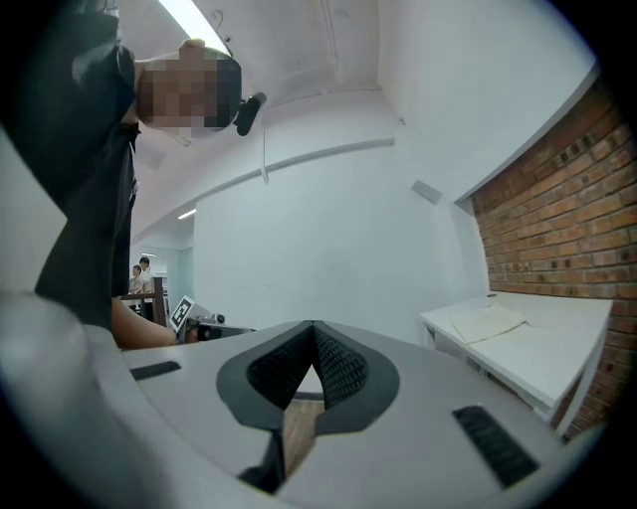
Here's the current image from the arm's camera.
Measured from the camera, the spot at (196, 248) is 139.8 cm away.
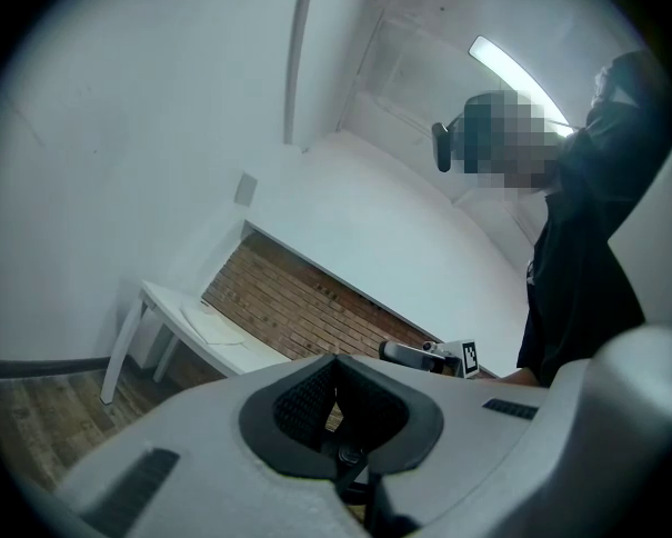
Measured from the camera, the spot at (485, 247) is 188.7 cm away.
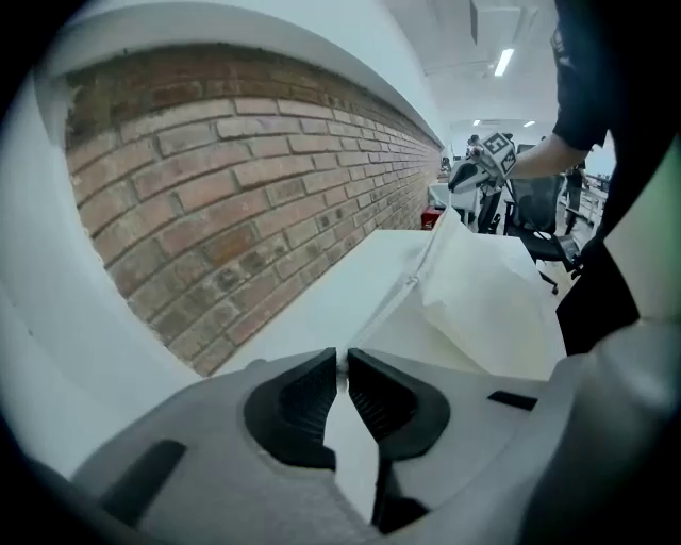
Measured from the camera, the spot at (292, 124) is 34.2 cm away.
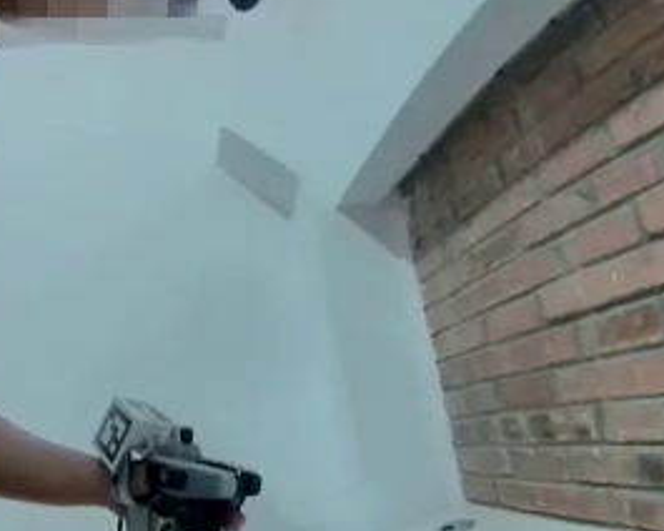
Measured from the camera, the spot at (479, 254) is 61.8 cm away.
